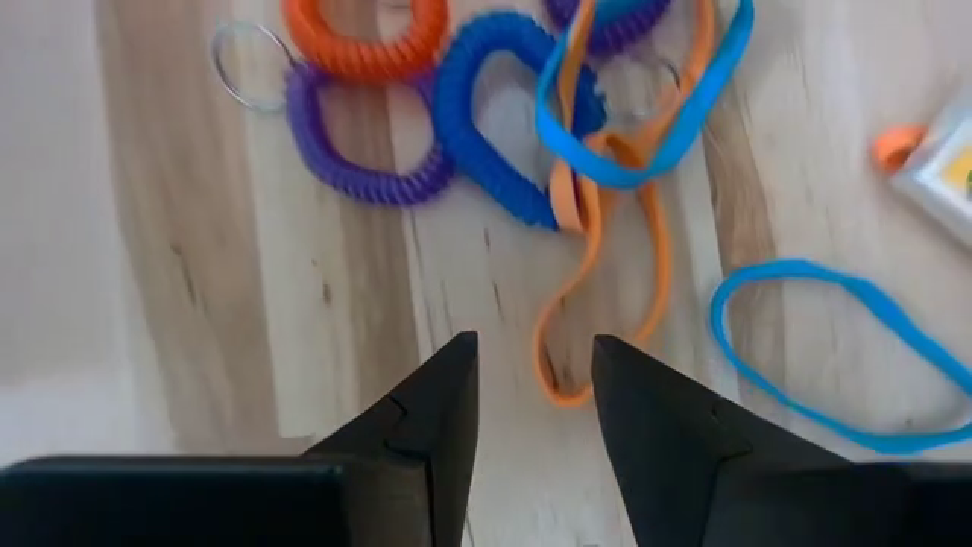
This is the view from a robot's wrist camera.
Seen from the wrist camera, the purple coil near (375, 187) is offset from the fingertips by 1.7 inches to the left.
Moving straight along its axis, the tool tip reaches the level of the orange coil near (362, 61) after 1.8 inches.
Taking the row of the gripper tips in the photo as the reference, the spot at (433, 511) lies below it.
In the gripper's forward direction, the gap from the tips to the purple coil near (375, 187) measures 1.6 inches.
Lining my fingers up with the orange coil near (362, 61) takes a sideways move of 1.7 inches to the left.
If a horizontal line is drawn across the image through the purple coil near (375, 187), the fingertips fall below it.
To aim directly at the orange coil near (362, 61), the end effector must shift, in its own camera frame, up.
